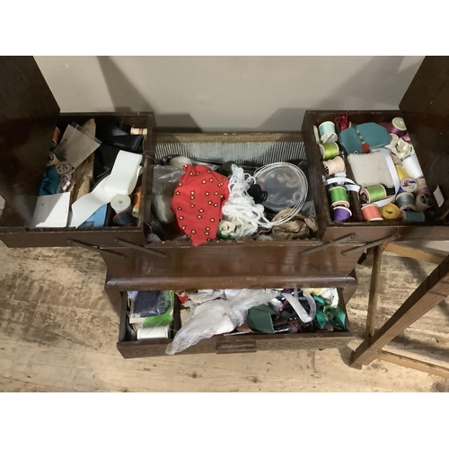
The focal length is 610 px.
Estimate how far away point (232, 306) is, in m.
1.084
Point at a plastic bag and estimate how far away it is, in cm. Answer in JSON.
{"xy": [218, 317], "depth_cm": 106.2}
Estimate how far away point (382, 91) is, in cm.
104.1
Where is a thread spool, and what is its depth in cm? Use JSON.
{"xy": [136, 202], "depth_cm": 92.6}
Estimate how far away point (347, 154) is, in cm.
95.9
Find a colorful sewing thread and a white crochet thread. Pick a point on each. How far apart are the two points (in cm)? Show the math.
Colorful sewing thread: at (373, 194), depth ≈ 91.5 cm
White crochet thread: at (248, 205), depth ≈ 96.0 cm
Offset in the image plane ≈ 18.5 cm
Depth offset = 96.0 - 91.5 = 4.5 cm
Distance = √(offset in the image plane² + depth offset²) = √(18.5² + 4.5²) = 19.0 cm
